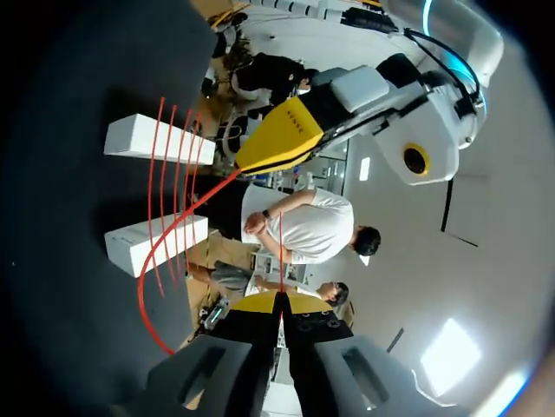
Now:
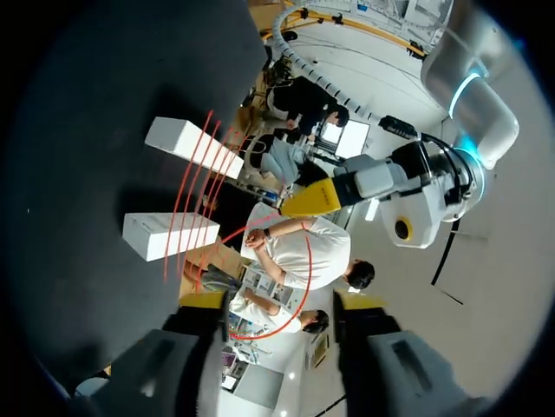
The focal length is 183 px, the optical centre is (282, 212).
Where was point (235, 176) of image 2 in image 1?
[210, 162]
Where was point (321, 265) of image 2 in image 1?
[327, 236]
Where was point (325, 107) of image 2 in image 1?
[291, 77]
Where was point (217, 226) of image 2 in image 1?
[204, 219]
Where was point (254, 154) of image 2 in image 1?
[231, 139]
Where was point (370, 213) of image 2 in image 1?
[364, 170]
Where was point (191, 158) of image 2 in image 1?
[152, 153]
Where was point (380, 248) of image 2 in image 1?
[381, 205]
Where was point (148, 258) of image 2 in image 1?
[136, 273]
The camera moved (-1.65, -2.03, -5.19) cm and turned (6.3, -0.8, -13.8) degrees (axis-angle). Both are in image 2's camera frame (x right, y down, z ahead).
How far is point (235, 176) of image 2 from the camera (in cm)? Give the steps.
Match in image 1: (210, 162)
Lens distortion: too large to triangulate
Depth by eye: about 52.2 cm
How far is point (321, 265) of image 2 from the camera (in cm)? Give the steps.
Match in image 1: (327, 236)
Lens distortion: small
Without the rotation = (327, 236) rotated by (-6.3, 0.8, 13.8) degrees = (321, 268)
Parallax in y = 268 - 265 = 3 px, too small to triangulate
Depth by eye: about 103.9 cm
